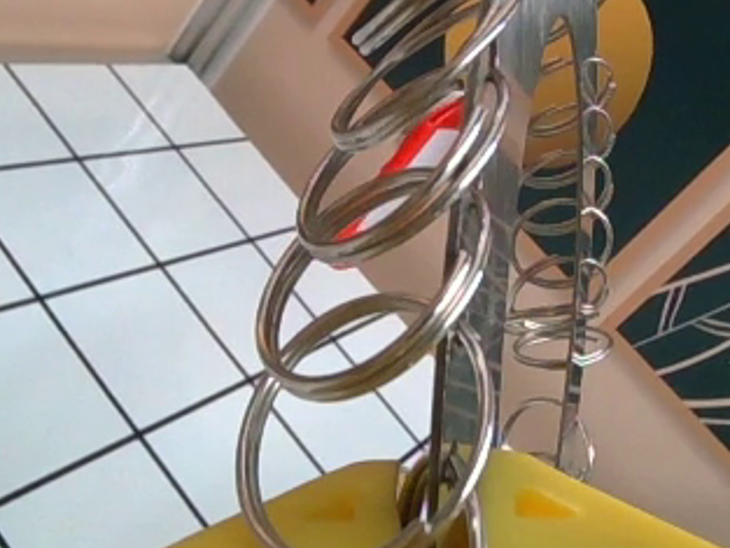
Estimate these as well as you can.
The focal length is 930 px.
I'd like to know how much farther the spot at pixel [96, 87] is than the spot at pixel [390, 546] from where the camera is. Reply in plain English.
The spot at pixel [96, 87] is farther from the camera than the spot at pixel [390, 546] by 65.5 cm.
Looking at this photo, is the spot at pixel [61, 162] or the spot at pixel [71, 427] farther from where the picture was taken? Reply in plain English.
Of the spot at pixel [61, 162] and the spot at pixel [71, 427], the one with the larger depth is the spot at pixel [61, 162].
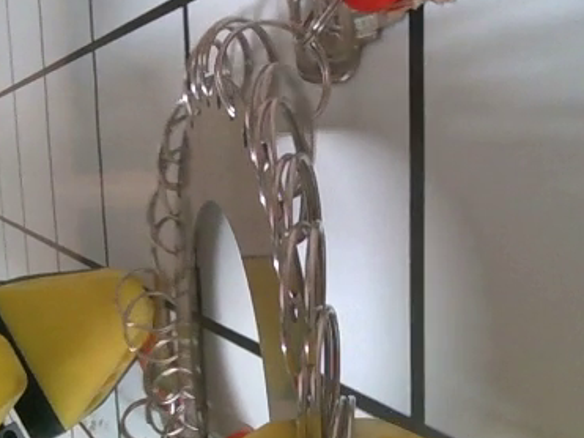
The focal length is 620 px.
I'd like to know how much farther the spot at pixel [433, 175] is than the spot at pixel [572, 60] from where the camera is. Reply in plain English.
The spot at pixel [433, 175] is farther from the camera than the spot at pixel [572, 60] by 2.4 cm.
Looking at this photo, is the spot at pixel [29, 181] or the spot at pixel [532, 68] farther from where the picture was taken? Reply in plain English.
Of the spot at pixel [29, 181] and the spot at pixel [532, 68], the one with the larger depth is the spot at pixel [29, 181].
